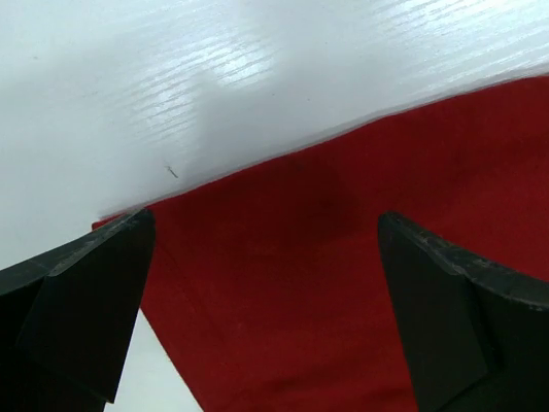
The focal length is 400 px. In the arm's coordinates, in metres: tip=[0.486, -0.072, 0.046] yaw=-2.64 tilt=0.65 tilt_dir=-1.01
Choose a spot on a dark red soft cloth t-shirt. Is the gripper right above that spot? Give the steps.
Dark red soft cloth t-shirt: at (266, 304)
Going straight down, the gripper lands at: (270, 194)
Offset right in the picture ≈ -0.003 m
Offset up in the picture ≈ -0.053 m
Picture right, in the arm's axes = (cos(yaw), sin(yaw)) = (cos(-2.64), sin(-2.64)) = (-0.877, -0.481)
Picture up, in the arm's axes = (-sin(yaw), cos(yaw)) = (0.481, -0.877)
Move = offset right × picture right + offset up × picture up = -0.003 × (-0.877, -0.481) + (-0.053) × (0.481, -0.877) = (-0.023, 0.048) m
Goal = tip + move = (0.486, -0.072) + (-0.023, 0.048) = (0.463, -0.024) m
Length of the move = √((-0.023)² + 0.048²) = 0.053 m
Lined up (within 0.02 m)? 0.053 ≥ 0.02, so no
